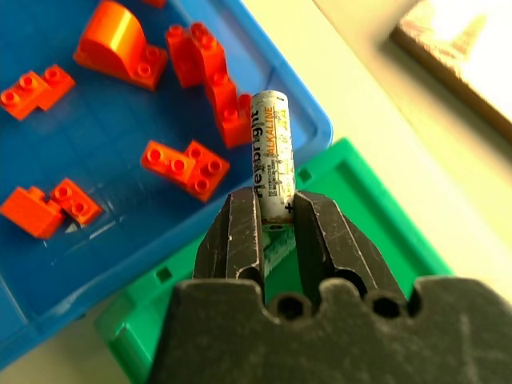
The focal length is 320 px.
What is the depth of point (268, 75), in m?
0.208
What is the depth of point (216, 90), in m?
0.194
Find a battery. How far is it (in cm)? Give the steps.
Location: (270, 156)
Edge pixels: (253, 158), (293, 156)
Span in the image = √((293 − 253)² + (158 − 156)²) = 40 px
Actual span ≈ 1.5 cm
Depth = focal length × actual span ÷ span in the image = 320 × 1.5 ÷ 40 = 12.0 cm
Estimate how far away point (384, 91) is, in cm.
24.6
